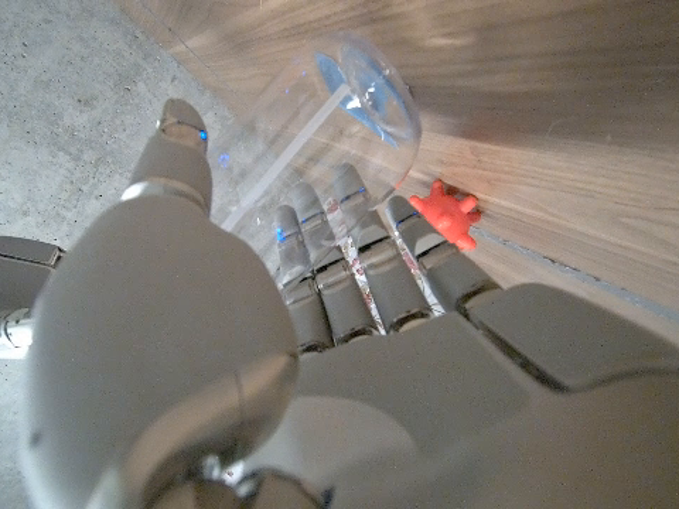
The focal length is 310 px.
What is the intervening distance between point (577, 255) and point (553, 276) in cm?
7.1

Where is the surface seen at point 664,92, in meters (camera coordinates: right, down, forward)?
(0.100, -0.047, 0.116)

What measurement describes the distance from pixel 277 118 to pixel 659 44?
0.114 meters

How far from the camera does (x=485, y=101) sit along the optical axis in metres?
0.169

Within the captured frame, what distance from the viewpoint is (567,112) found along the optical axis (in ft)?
0.474

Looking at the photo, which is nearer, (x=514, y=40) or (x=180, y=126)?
(x=180, y=126)

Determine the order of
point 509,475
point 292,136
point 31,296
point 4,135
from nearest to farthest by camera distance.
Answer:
point 509,475 < point 292,136 < point 31,296 < point 4,135

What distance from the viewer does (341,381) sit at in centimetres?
6.4

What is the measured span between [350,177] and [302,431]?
0.085m

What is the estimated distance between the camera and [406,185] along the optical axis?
36.5 centimetres

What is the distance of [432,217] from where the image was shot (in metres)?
0.275

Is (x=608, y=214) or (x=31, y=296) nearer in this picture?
(x=608, y=214)

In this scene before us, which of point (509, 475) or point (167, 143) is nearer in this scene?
point (509, 475)

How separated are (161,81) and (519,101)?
0.758 meters

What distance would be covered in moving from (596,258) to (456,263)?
0.173 m

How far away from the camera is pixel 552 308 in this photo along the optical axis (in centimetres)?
7.4

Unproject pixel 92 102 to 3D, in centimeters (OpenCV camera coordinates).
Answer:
(-52.3, -29.7, 60.4)

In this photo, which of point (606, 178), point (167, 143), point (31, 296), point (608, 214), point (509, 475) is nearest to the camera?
point (509, 475)

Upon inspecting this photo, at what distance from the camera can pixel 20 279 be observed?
0.214 m

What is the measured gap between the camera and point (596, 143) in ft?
0.493

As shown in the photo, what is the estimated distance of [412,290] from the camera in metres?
0.116

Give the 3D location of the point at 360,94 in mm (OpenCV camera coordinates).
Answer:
(6, -52, 115)

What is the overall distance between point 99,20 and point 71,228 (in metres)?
0.411
